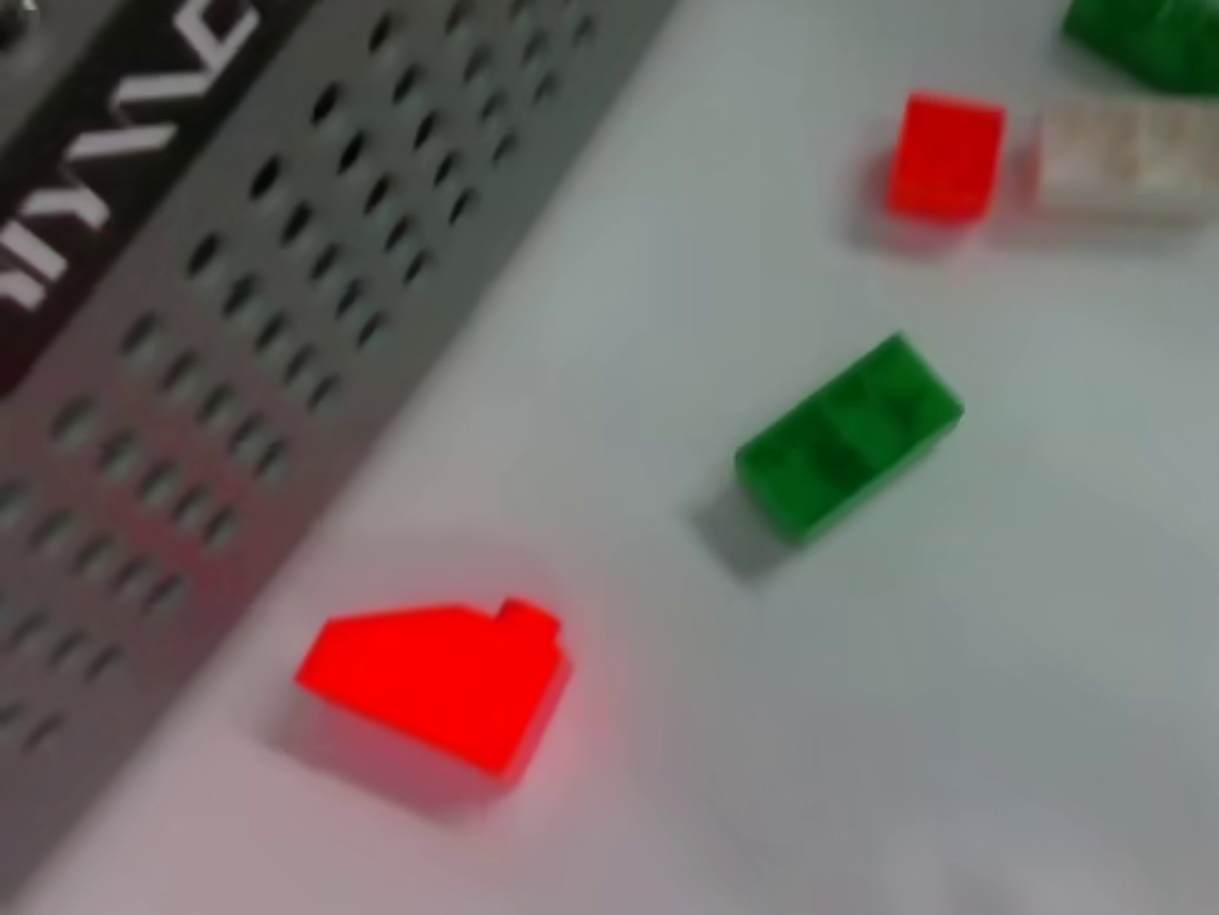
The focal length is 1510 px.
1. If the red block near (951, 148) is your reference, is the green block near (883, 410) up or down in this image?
Down.
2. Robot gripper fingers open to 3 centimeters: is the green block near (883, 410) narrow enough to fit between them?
Yes.
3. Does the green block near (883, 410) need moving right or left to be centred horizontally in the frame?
Left.
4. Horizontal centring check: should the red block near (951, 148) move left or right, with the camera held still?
Left.
